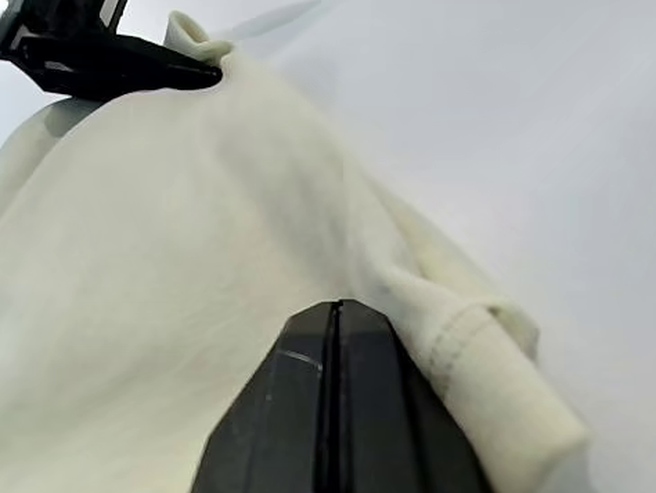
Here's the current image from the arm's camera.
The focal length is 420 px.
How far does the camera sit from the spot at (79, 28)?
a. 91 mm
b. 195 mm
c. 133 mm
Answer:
b
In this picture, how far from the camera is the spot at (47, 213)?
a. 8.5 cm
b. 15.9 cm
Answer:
b
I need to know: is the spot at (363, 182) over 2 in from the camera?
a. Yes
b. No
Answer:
a
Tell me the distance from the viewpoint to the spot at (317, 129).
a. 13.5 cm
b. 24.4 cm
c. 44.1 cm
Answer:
a
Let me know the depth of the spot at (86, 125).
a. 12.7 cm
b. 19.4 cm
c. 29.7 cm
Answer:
b
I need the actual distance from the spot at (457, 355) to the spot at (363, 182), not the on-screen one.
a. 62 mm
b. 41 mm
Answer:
a
